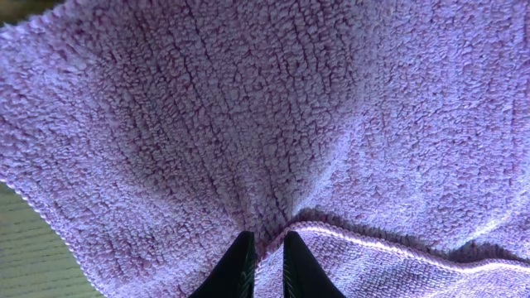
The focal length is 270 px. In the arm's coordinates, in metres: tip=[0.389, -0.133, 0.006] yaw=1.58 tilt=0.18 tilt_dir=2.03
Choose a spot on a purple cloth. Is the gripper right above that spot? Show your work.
Purple cloth: at (210, 119)
Going straight down, the gripper lands at: (259, 224)
Offset right in the picture ~ -0.016 m
Offset up in the picture ~ 0.043 m
Picture right, in the arm's axes = (cos(yaw), sin(yaw)) = (cos(1.58), sin(1.58)) = (-0.009, 1.000)
Picture up, in the arm's axes = (-sin(yaw), cos(yaw)) = (-1.000, -0.009)
Move = offset right * picture right + offset up * picture up = -0.016 * (-0.009, 1.000) + 0.043 * (-1.000, -0.009) = (-0.043, -0.016) m
New position = tip + move = (0.389, -0.133) + (-0.043, -0.016) = (0.346, -0.149) m
Distance to move = sqrt((-0.043)**2 + (-0.016)**2) = 0.046 m
Lined up (within 0.02 m)? 0.046 >= 0.02, so no
